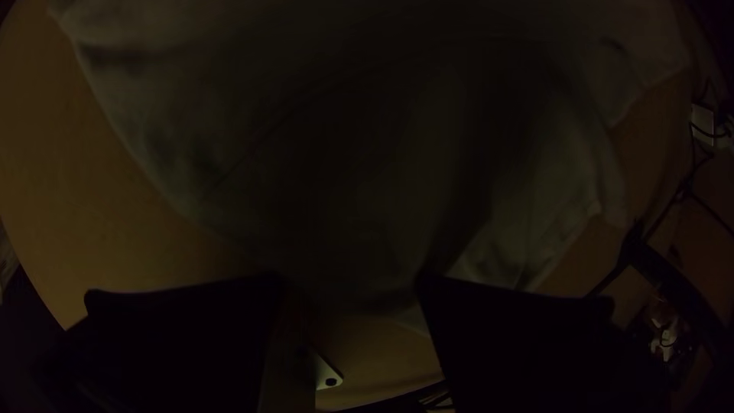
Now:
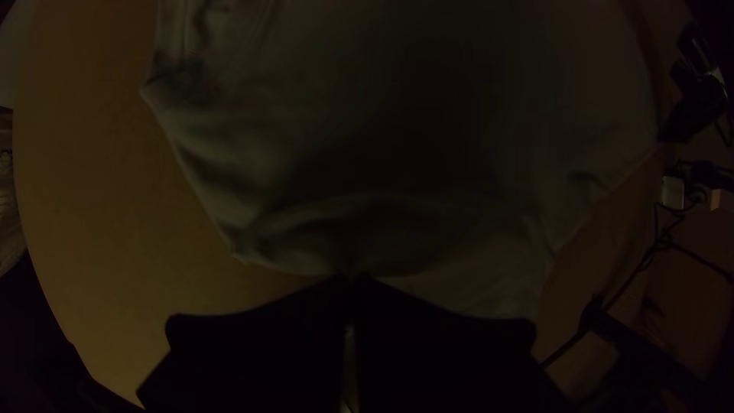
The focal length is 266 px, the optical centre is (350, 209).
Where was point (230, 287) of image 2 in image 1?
[141, 204]
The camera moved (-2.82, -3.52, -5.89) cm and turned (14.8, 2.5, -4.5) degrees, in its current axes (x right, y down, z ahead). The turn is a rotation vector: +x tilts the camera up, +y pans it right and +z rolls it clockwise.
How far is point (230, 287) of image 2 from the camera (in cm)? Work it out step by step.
In image 1: (141, 204)
Lens distortion: too large to triangulate
Estimated depth: about 14.9 cm
